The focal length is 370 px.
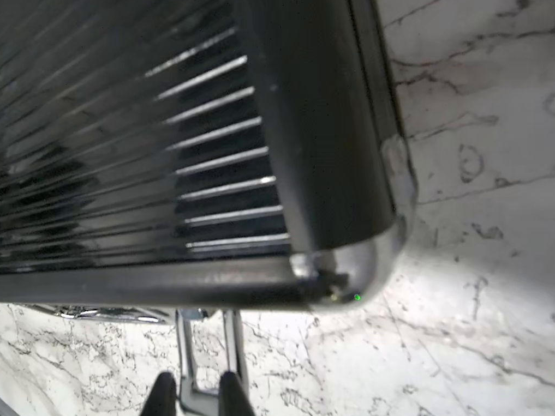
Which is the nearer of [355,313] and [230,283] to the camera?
[230,283]

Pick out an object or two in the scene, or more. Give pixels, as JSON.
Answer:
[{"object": "chrome latch", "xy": [196, 402]}]

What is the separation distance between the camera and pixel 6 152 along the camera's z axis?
0.100m

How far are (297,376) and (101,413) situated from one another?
15.5 centimetres

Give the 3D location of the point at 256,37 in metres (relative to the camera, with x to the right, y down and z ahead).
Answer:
(-0.004, -0.027, 0.062)

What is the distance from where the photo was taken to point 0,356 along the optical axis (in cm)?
27.3

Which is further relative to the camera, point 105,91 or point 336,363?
point 336,363

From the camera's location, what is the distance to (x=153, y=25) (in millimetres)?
69

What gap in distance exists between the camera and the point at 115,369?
0.689 ft

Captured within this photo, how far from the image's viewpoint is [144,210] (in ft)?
0.267

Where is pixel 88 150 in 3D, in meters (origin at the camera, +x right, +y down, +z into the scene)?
(-0.048, -0.014, 0.085)

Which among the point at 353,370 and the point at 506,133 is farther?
the point at 353,370

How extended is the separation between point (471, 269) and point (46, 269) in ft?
0.426

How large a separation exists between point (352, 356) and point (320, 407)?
0.029 meters

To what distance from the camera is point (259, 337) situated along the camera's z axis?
6.33 inches

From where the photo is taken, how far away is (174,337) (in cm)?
18.2

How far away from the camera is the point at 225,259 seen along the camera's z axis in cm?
7.5
